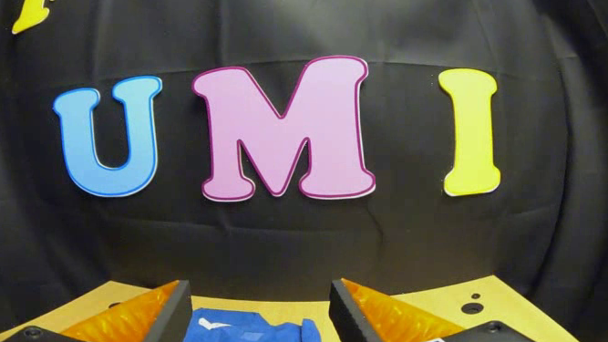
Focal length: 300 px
(1) Depth to pixel 338,252, please.
Solution: Somewhere near 636 mm.
(2) Depth to pixel 399,214, please.
Solution: Somewhere near 602 mm.
(3) Depth to pixel 282,177, please.
Solution: Somewhere near 594 mm.
